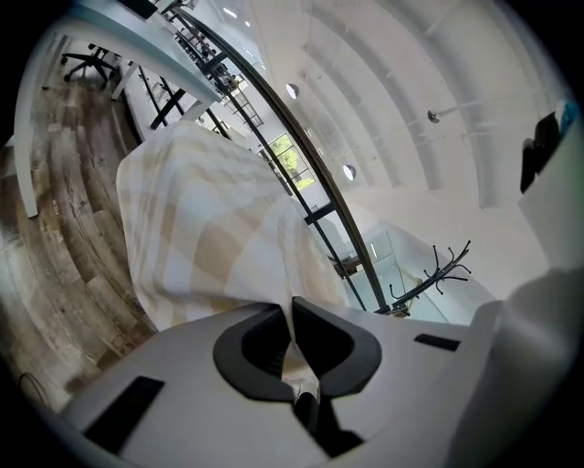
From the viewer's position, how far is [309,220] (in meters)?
0.862

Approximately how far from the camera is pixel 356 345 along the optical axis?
5.0 cm

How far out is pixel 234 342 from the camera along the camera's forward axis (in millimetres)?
53
